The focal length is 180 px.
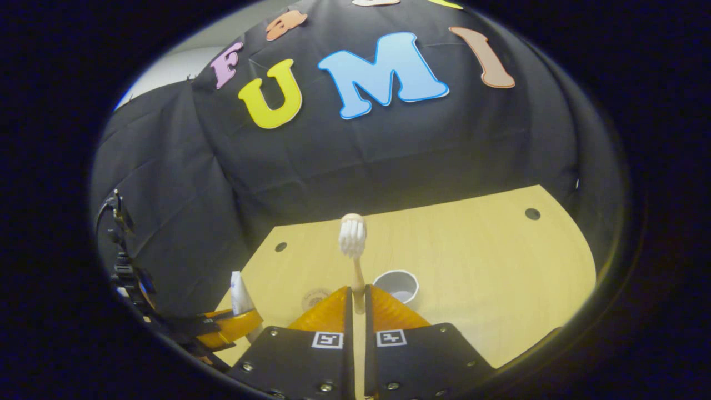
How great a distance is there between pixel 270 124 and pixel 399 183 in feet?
1.931

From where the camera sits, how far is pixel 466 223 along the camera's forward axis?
1.426 ft

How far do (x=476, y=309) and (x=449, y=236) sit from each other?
9.44 inches

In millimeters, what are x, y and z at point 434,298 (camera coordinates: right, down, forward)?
(159, 218, 294)

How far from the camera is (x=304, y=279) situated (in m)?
0.456

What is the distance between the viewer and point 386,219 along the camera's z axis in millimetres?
594

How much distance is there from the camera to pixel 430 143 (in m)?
0.499

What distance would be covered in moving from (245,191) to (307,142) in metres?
0.531

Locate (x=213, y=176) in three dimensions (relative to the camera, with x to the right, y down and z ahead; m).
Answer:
(-0.778, -0.171, 0.725)

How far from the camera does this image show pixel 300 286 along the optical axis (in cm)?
43.4

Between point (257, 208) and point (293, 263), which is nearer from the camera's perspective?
point (293, 263)

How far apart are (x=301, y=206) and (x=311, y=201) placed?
0.075 meters

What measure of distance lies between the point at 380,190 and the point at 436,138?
0.977 ft

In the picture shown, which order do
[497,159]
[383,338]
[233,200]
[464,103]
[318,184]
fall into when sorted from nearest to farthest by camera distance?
[383,338] < [464,103] < [497,159] < [318,184] < [233,200]

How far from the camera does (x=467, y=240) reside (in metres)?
0.383

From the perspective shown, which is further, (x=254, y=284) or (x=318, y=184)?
(x=318, y=184)

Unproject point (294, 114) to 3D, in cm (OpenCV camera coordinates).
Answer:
(-23.5, -38.8, 56.7)

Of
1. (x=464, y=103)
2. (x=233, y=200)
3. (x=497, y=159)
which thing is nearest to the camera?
(x=464, y=103)

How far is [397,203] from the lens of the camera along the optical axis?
0.672 metres

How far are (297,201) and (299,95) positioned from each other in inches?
21.39

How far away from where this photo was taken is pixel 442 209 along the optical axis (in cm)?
52.9

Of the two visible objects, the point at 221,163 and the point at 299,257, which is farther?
the point at 221,163

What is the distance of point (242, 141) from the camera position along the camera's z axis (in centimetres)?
68.5
